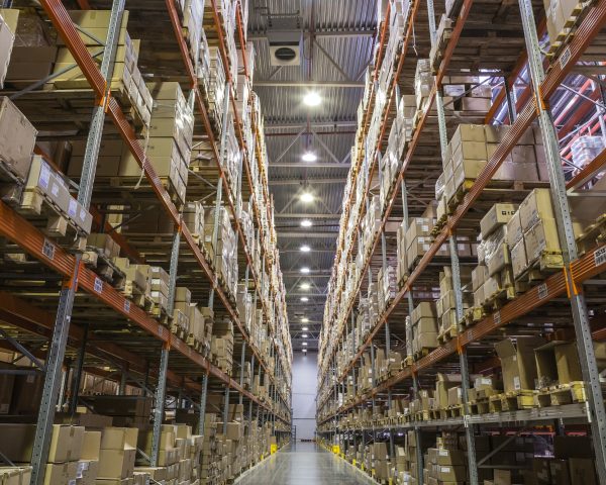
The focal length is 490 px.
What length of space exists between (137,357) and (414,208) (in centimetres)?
564

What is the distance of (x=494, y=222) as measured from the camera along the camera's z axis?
4473 mm

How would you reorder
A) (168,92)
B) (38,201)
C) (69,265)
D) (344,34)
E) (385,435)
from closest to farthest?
1. (38,201)
2. (69,265)
3. (168,92)
4. (344,34)
5. (385,435)

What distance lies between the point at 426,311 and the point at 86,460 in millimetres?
4461

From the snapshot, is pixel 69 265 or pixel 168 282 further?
pixel 168 282

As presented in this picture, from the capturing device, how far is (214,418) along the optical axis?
26.9 ft

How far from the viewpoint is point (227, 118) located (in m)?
8.15

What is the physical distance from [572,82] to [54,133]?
10.1 m

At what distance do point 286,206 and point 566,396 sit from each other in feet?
56.8

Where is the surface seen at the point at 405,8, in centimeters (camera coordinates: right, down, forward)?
(151, -344, 728)

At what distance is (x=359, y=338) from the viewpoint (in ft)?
40.4

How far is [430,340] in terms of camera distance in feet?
21.3

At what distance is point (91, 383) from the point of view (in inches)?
400

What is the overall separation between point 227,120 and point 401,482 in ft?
20.8

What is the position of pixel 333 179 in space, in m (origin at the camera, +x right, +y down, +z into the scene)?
(1.18, -2.41, 18.89)

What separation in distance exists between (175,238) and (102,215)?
99 cm

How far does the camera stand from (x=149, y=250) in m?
6.67

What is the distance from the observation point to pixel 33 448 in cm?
296

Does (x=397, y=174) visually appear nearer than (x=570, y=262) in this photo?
No

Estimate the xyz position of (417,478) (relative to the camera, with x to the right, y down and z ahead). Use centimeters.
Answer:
(158, 325, 681)

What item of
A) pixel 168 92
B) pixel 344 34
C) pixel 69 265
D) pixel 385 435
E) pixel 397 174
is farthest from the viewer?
pixel 385 435

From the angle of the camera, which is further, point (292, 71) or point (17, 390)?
point (292, 71)

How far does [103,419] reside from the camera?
5.04 meters
